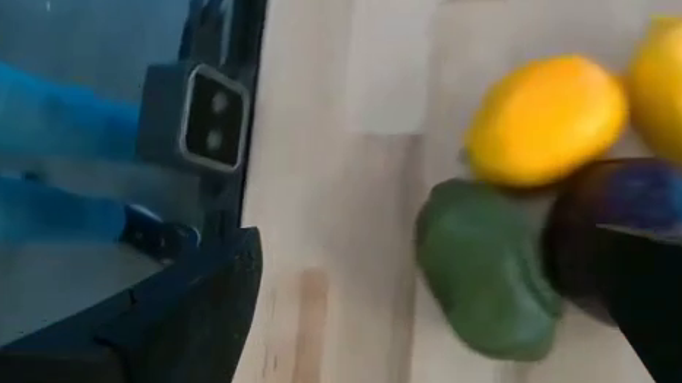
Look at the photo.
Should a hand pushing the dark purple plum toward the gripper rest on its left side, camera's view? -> no
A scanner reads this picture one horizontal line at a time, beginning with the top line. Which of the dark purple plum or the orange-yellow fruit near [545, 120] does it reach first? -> the orange-yellow fruit
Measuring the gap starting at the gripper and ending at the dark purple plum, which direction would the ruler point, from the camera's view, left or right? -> right
